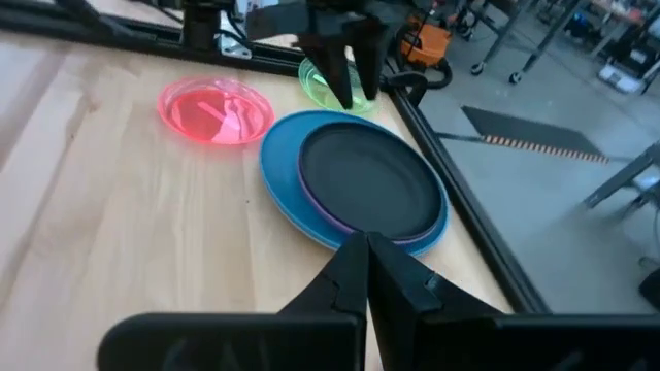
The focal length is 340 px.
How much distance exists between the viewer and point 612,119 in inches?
149.02

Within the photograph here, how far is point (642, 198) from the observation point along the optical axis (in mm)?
2517

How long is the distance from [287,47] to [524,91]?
373.3 cm

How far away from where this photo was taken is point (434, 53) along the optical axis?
9.843ft

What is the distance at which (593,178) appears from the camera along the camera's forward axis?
2.664m

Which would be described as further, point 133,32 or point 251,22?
point 133,32

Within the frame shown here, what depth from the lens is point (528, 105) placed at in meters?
3.335

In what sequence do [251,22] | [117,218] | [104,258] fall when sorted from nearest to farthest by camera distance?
[251,22] < [104,258] < [117,218]

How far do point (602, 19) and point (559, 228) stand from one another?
4952 mm

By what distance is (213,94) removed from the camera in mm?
501

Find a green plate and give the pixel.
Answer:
(323, 93)

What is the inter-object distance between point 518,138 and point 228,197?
9.638 feet

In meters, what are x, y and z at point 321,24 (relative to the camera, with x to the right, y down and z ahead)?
(-0.009, -0.137, 0.278)

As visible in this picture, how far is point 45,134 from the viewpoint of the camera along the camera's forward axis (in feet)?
1.196

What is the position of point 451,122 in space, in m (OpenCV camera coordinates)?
(0.942, -0.512, 2.618)

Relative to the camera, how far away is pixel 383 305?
8.1 cm

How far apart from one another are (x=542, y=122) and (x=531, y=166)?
93.3 cm

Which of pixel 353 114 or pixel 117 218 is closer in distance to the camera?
pixel 117 218
